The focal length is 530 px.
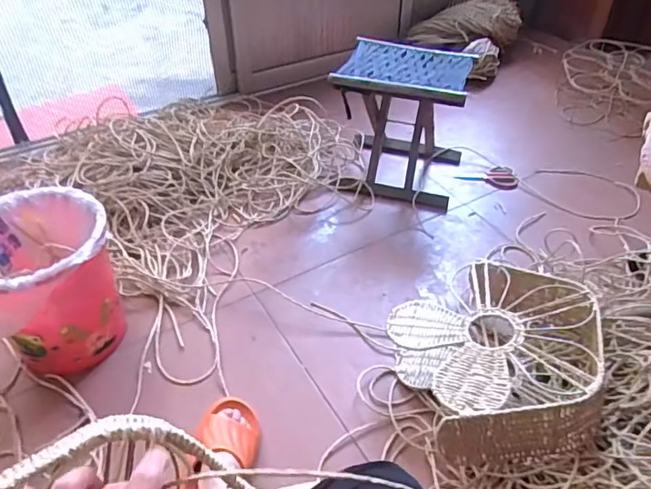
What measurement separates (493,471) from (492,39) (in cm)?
138.5

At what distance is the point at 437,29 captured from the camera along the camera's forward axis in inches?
68.29

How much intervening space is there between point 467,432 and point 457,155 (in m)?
0.842

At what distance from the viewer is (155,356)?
100.9cm

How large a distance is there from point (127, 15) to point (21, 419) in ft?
7.122

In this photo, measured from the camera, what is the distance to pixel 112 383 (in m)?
0.970

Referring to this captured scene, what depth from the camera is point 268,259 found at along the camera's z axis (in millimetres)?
1194

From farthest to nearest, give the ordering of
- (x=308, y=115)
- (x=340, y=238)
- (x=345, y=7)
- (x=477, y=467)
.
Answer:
1. (x=345, y=7)
2. (x=308, y=115)
3. (x=340, y=238)
4. (x=477, y=467)

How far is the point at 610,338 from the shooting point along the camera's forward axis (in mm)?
912

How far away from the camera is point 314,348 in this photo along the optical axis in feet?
3.329

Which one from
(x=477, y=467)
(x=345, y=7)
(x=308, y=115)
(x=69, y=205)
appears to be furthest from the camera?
(x=345, y=7)

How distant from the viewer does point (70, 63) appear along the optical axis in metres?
2.241

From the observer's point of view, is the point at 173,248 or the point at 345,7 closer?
the point at 173,248

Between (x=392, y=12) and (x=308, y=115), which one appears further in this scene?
(x=392, y=12)

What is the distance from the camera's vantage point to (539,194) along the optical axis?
4.360 ft

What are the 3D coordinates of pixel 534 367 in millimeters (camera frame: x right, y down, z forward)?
(359, 211, 901)

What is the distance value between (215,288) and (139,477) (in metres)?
0.773

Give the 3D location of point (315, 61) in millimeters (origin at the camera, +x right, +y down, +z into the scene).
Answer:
(-32, -588, 1711)

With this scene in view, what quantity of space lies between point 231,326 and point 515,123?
1065 millimetres

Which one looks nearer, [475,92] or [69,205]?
[69,205]

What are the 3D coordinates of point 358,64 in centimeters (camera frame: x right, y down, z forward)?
(7.6, -41.2, 121.9)

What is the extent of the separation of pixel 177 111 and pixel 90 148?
12.94 inches

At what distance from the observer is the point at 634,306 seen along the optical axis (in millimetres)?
942
